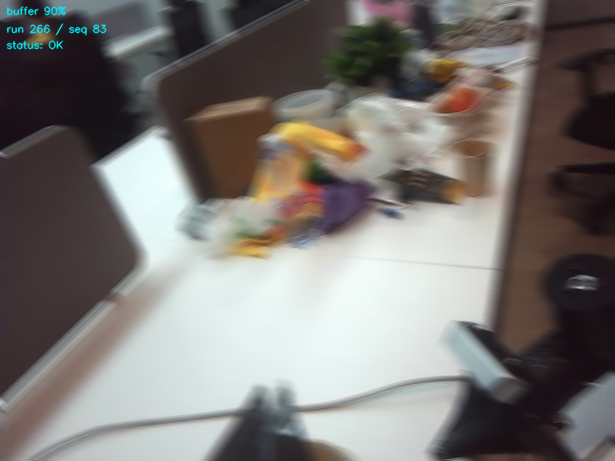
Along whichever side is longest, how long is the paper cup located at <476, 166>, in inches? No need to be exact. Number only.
5

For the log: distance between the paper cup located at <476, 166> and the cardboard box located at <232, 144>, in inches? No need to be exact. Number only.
21

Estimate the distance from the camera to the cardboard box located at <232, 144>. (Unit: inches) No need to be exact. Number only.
39

